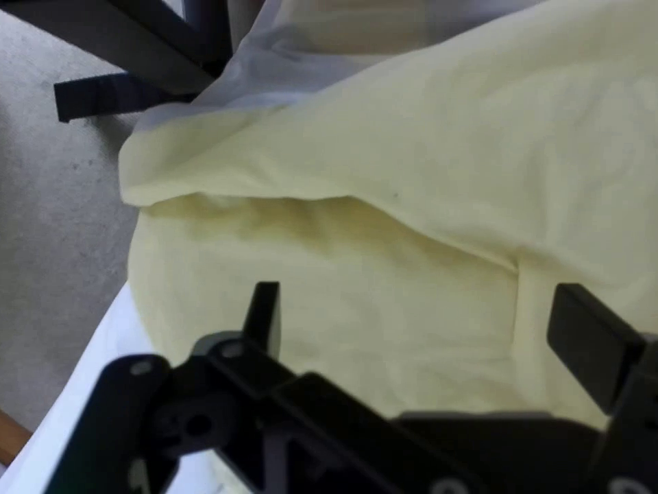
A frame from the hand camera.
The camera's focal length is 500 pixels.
Straight-line distance, the spot at pixel (290,34) to the spot at pixel (236,364) (centimeters)? Round it. Don't use digits.
Answer:
Thirty-three centimetres.
Is the spot at pixel (236,364) in excess of 30 centimetres from the lens? Return a boolean.
Answer:
False
Estimate the distance between the camera and the spot at pixel (140,279). Measure in centimeters. Round it. Don't use digits.
Answer:
Forty-one centimetres.
From where this photo was taken, how far away is the spot at pixel (238,238) (centimeters)? Round it. Don't use digits.
Answer:
Thirty-seven centimetres.
